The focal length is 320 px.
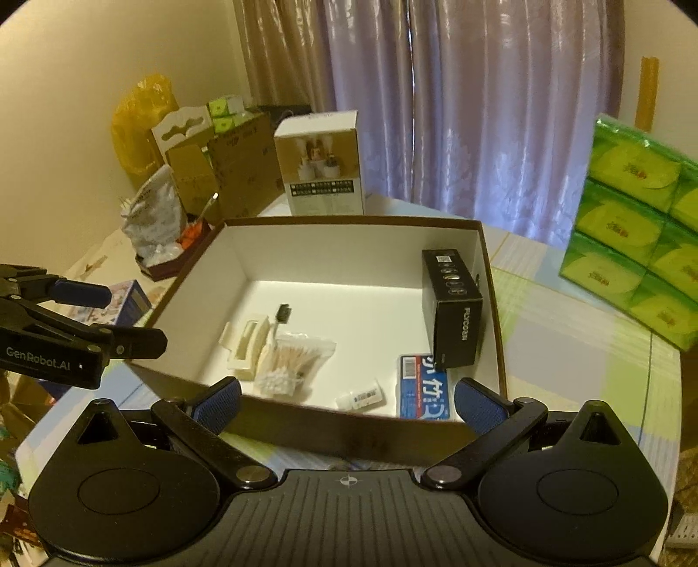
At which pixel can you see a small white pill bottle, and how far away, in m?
(362, 398), 0.321 m

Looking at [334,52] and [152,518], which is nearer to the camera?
[152,518]

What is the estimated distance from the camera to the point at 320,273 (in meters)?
0.46

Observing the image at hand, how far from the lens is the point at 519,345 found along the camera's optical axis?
36.3 centimetres

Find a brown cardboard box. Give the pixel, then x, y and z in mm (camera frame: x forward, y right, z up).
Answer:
(349, 425), at (224, 1, -89)

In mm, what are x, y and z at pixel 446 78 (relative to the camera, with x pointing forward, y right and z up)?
(1043, 392, 895)

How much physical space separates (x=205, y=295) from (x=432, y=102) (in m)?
1.24

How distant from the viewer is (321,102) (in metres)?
1.36

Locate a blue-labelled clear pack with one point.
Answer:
(421, 388)

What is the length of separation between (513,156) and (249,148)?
3.521ft

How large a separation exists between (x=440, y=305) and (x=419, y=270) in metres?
0.15

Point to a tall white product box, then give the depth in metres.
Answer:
(323,164), 0.497 metres

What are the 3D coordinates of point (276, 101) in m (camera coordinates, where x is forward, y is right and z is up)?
(1.616, -0.420, 1.171)

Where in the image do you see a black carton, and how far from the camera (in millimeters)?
(454, 305), 280 millimeters

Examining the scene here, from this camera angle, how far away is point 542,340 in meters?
0.36

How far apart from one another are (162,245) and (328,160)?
844 mm

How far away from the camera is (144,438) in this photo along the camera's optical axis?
2.99 inches

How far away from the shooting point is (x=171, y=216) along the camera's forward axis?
3.497 feet

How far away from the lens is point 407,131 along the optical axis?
4.256 ft

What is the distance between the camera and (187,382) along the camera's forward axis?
0.792ft

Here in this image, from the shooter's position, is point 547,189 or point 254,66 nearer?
point 547,189

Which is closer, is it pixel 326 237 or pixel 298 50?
pixel 326 237
